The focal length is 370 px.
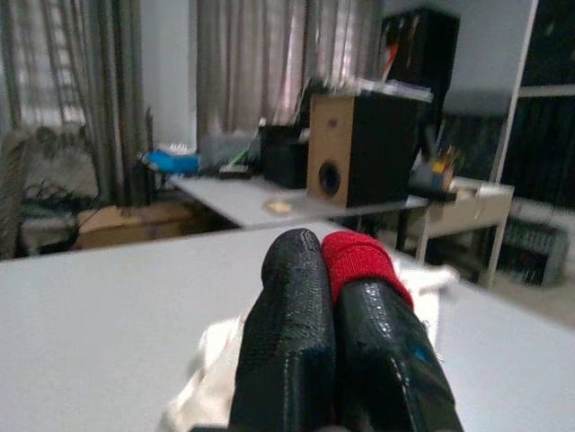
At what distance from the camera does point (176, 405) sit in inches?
13.16

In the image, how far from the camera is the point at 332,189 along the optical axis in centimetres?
116.4

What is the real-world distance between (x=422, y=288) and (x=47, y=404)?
48.0cm

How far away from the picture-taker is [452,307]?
1.740 ft

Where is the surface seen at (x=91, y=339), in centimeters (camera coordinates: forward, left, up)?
(43.2, 23.5, -14.5)

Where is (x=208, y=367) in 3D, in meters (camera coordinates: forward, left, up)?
(0.370, 0.081, -0.152)

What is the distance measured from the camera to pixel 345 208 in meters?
1.116

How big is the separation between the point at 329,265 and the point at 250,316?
2.0 centimetres

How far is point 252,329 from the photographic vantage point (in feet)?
0.221

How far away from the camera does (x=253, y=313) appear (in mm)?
71

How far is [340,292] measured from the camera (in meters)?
0.071

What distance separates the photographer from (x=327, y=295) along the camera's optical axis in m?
0.070

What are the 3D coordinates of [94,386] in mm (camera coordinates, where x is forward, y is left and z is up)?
(365, 195, -170)

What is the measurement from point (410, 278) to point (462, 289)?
0.313ft

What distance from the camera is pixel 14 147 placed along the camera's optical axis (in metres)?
1.220
